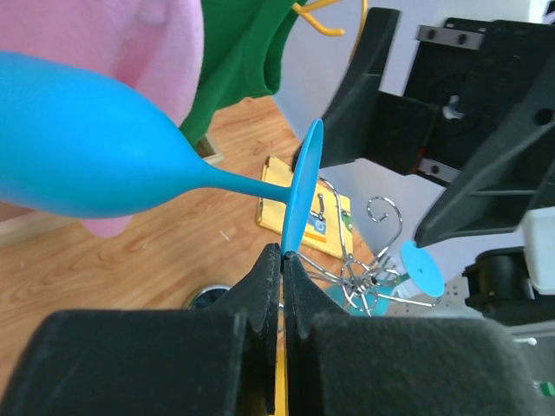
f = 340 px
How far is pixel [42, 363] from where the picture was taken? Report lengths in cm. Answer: About 3.1 cm from the camera.
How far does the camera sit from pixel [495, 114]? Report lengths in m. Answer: Roughly 0.188 m.
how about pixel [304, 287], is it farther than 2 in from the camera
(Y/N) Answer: Y
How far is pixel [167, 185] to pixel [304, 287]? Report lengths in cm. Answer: Somewhere around 10.0 cm.
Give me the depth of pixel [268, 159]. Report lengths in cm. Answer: Depth: 82.2 cm.
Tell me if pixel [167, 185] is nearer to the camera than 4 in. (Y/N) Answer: N
